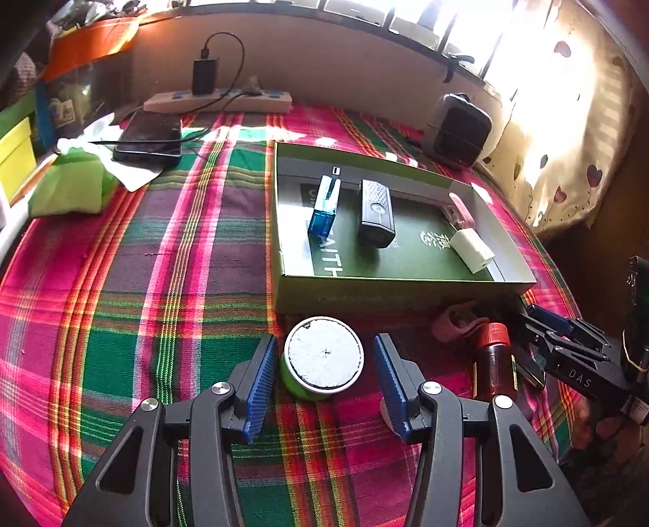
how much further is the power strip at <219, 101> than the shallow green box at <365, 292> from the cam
16.9 centimetres
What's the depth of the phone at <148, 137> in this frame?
18.8 centimetres
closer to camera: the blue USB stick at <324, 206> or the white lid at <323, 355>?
the white lid
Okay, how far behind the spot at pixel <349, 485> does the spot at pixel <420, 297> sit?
5.6 centimetres
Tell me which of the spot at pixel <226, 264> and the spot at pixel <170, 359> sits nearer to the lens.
the spot at pixel <170, 359>
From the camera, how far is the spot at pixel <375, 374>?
13.2 centimetres
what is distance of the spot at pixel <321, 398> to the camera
11.1 centimetres
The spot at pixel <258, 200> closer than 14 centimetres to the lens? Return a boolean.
false
